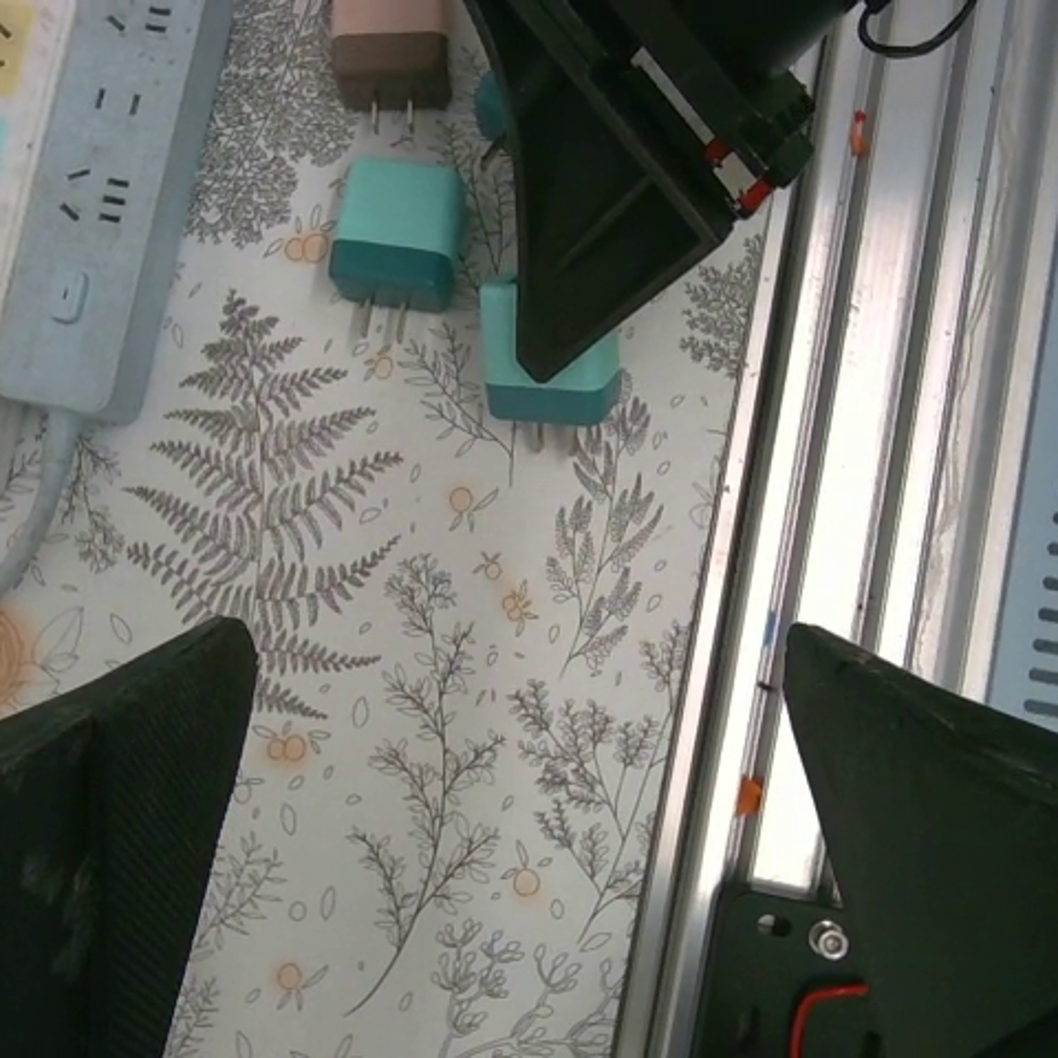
[request] Which side of the teal plug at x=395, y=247 is the inner side, facing the grey-blue power strip, in the image, left or right?
[reply] Left
[request] If the image is turned a quarter turn clockwise, does the grey-blue power strip end up higher or lower than the teal plug?
[reply] Higher
